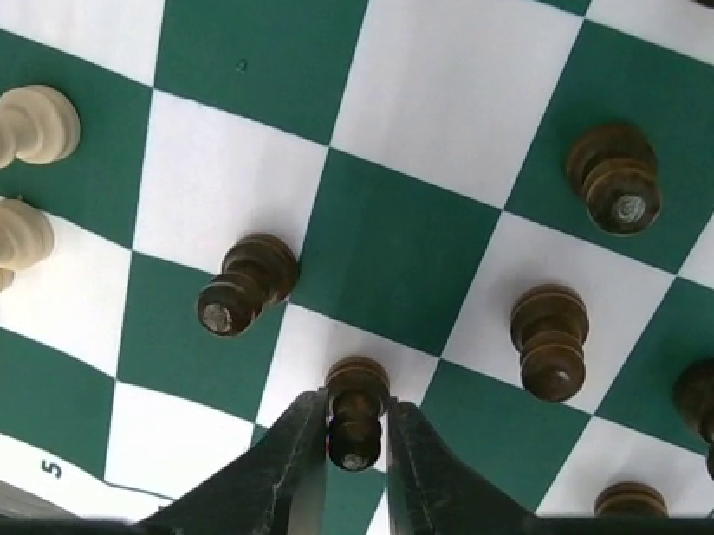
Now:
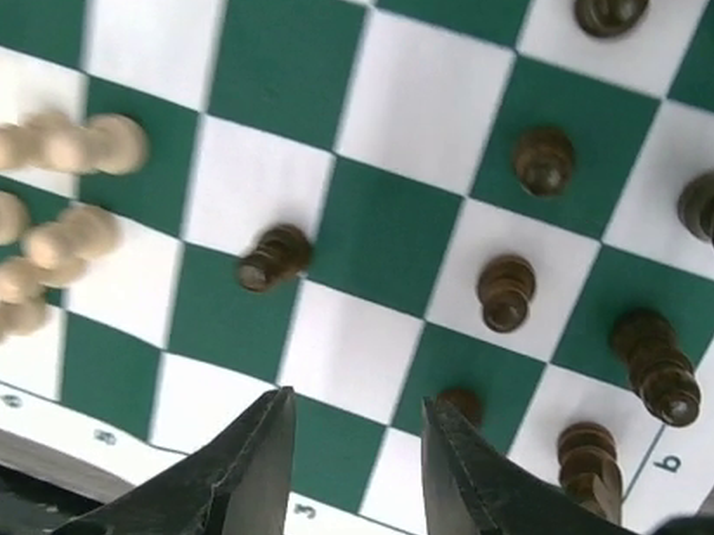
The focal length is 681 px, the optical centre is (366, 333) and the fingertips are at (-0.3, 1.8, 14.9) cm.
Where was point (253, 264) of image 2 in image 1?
[218, 300]
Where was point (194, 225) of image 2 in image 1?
[146, 232]
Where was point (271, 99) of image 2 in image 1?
[244, 71]
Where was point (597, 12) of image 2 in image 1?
out of view
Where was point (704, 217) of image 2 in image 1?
out of view
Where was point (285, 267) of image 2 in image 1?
[261, 297]
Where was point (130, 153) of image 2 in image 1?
[58, 137]
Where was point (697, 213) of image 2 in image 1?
out of view
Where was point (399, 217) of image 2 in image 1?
[413, 232]
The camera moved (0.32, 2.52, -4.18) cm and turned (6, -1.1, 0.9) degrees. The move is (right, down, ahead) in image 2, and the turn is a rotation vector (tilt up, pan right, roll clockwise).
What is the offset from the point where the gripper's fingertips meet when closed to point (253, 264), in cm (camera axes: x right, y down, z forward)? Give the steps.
Same point in image 1: (218, 300)
Lens distortion: small
With the camera's turn undone = (218, 300) rotated by (-6, 1.1, -0.9) degrees = (232, 374)
Parallax in y = 374 − 264 = 110 px
Pixels from centre = 374 − 333 = 41 px
Depth = (focal length × move down − pixels from centre × move ahead) / parallax = (681 × 2.52 − 41 × (-4.18)) / 110 = (1716.12 − (-171.38)) / 110 = 1887.5 / 110 = 17.2 cm
Right of the camera = (x − centre x) × depth / focal length = (253 − 366) × 17.2 / 681 = -2.9 cm
Down from the camera = (y − centre y) × depth / focal length = (264 − 333) × 17.2 / 681 = -1.7 cm
Offset = (right, down, depth) − fingertips = (-2.9, -1.7, 17.2) − (-0.3, 1.8, 14.9) = (-2.6, -3.5, 2.3) cm
Between the fingers? no
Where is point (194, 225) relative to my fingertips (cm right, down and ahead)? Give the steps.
Same point in image 1: (146, 232)
Lens distortion: small
With the camera's turn undone = (146, 232) rotated by (-6, 1.1, -0.9) degrees = (161, 308)
Parallax in y = 308 − 225 = 83 px
Pixels from centre = 308 − 333 = -25 px
Depth = (focal length × move down − pixels from centre × move ahead) / parallax = (681 × 2.52 − (-25) × (-4.18)) / 83 = (1716.12 − 104.5) / 83 = 1611.62 / 83 = 19.4 cm
Right of the camera = (x − centre x) × depth / focal length = (194 − 366) × 19.4 / 681 = -4.9 cm
Down from the camera = (y − centre y) × depth / focal length = (225 − 333) × 19.4 / 681 = -3.1 cm
Offset = (right, down, depth) − fingertips = (-4.9, -3.1, 19.4) − (-0.3, 1.8, 14.9) = (-4.6, -4.9, 4.5) cm
Between the fingers? no
